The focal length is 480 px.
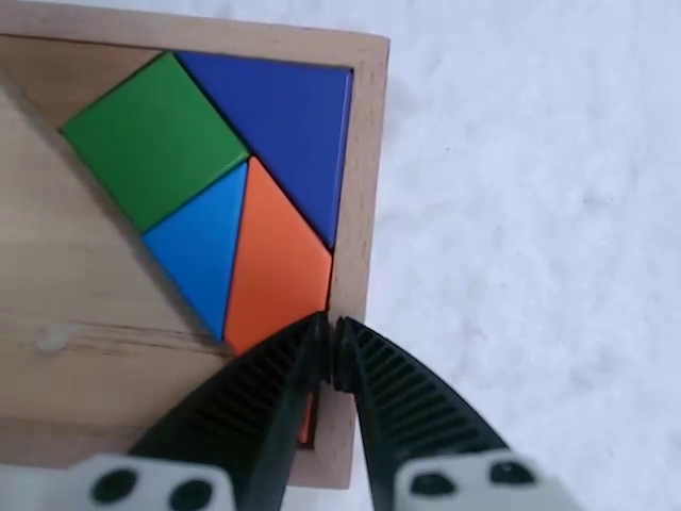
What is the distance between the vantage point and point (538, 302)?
5.66 inches

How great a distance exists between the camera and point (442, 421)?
0.291 ft

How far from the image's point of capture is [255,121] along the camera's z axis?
0.14m

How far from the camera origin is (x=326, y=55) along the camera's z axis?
0.462ft

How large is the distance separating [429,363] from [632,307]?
64mm

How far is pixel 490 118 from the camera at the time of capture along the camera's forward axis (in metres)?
0.15

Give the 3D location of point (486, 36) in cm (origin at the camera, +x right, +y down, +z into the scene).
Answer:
(4.2, -6.8, 14.9)

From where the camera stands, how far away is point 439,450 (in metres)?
0.08

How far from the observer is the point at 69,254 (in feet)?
0.44

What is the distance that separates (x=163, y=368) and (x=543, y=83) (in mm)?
141

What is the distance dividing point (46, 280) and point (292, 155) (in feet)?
0.25

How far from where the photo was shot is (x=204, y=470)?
0.07m

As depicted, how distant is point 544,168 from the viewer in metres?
0.15

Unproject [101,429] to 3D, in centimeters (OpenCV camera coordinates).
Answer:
(-6.8, 4.8, 13.2)

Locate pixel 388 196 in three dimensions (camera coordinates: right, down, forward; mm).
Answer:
(12, -18, 144)

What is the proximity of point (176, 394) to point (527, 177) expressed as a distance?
0.395 ft

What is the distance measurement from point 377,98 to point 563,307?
0.08 metres

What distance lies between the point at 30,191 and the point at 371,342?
0.11 metres
